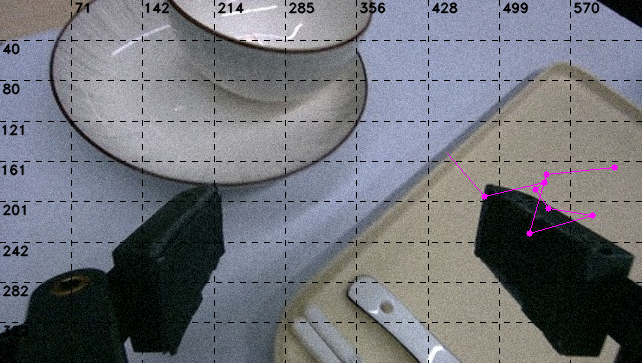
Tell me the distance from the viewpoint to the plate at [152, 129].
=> 194 millimetres
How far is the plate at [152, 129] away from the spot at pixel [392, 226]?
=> 155 millimetres
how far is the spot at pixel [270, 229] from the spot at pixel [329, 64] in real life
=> 95 millimetres
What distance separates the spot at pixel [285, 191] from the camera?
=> 203 millimetres
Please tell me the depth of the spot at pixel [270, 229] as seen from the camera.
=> 188 millimetres
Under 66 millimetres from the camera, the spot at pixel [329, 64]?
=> no
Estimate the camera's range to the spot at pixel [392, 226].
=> 201 millimetres
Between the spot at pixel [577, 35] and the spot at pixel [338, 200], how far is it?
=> 388 millimetres
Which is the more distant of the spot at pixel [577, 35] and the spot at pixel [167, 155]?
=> the spot at pixel [577, 35]
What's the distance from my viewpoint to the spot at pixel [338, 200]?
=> 207 millimetres
